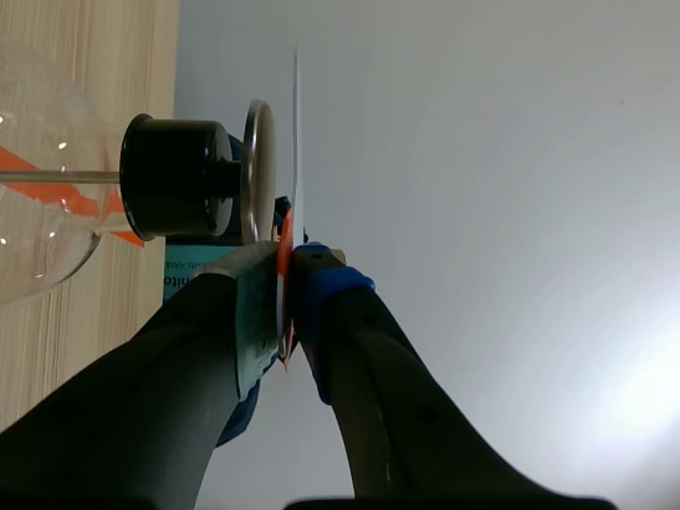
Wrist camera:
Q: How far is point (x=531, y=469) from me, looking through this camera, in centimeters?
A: It's 174.4 cm away.
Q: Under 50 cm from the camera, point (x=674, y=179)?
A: no
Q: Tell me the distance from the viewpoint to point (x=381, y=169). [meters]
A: Approximately 1.045 m.
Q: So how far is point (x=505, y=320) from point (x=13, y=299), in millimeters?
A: Close to 1217 mm.
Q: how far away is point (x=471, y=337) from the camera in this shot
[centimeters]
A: Approximately 133.4 cm.
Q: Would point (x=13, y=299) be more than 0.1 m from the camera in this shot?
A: yes
